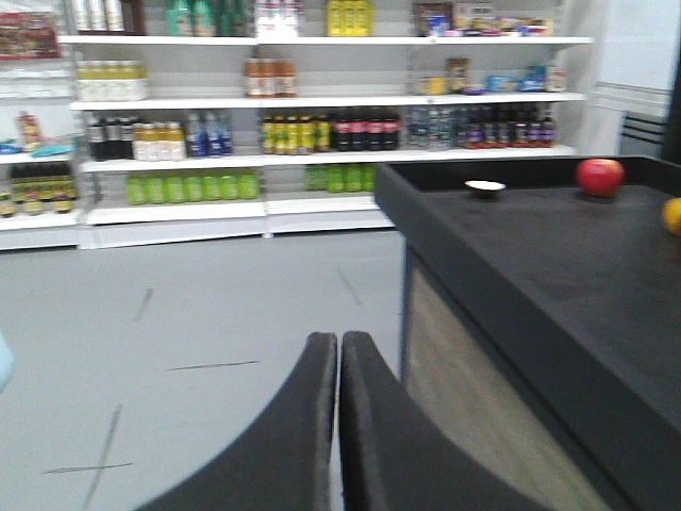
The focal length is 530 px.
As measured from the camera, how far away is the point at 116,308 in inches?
83.07

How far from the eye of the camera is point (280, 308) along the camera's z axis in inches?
83.41

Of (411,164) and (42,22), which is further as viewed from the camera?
(42,22)

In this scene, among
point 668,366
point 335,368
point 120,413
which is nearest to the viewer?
point 335,368

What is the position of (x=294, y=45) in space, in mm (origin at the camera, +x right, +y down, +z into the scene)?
(-237, -1048, 2838)

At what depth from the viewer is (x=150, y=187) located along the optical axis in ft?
9.25

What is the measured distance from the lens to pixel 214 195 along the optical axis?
2920 mm

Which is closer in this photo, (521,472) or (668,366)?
(668,366)

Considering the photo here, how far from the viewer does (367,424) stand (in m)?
0.08

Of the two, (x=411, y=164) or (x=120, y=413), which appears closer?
(x=411, y=164)

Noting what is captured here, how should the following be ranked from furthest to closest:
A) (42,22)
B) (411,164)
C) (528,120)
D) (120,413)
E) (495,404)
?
(528,120)
(42,22)
(120,413)
(411,164)
(495,404)

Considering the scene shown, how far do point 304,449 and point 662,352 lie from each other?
68.9cm

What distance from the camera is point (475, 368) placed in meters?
0.95

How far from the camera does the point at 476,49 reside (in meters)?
3.10

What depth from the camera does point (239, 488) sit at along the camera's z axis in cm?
6.1

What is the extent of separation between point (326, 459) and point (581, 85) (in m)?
3.44

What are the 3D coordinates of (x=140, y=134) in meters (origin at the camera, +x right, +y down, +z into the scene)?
(-0.983, -0.526, 2.642)

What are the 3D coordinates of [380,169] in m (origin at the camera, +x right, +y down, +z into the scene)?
(0.094, -0.156, 1.169)

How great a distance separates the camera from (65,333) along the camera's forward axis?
1.94m

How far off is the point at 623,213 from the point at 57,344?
5.915ft

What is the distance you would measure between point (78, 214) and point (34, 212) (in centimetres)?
20.6

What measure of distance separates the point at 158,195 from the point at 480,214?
7.063 ft

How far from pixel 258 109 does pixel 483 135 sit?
1.29 m
